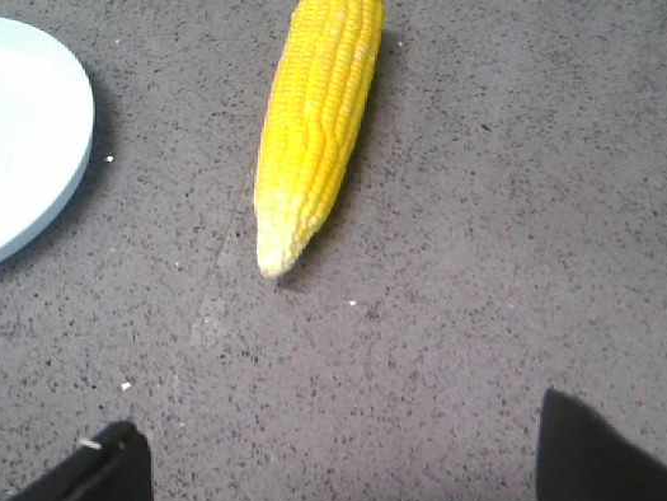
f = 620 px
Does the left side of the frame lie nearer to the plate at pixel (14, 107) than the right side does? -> yes
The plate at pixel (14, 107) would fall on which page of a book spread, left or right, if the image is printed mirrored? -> right
